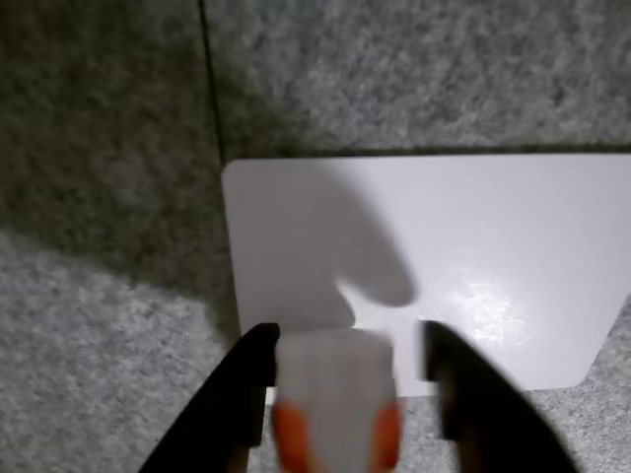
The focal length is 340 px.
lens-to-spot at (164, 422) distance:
0.181 m
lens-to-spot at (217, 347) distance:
0.158 m
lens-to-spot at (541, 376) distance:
0.172 m
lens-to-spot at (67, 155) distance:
0.118 m
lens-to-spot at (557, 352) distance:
0.164 m
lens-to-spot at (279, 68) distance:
0.108 m
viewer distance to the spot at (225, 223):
0.129 m
